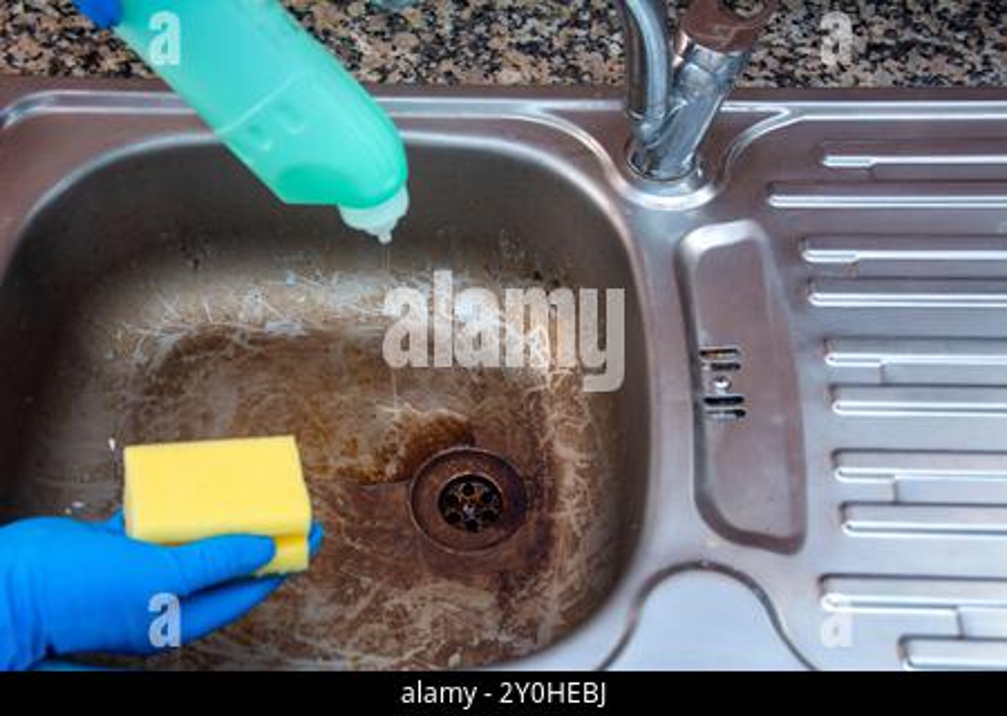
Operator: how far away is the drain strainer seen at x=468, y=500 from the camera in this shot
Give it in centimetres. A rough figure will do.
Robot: 118 cm.
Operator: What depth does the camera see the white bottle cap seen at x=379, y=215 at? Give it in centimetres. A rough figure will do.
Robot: 94 cm.
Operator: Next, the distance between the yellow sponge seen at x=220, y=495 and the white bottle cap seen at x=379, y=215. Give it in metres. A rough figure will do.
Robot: 0.20 m.
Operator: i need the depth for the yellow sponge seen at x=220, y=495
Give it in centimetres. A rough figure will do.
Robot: 101 cm.
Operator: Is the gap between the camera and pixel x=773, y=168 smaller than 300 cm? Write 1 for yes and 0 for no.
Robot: 1
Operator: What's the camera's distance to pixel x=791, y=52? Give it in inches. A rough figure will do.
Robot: 48 in.
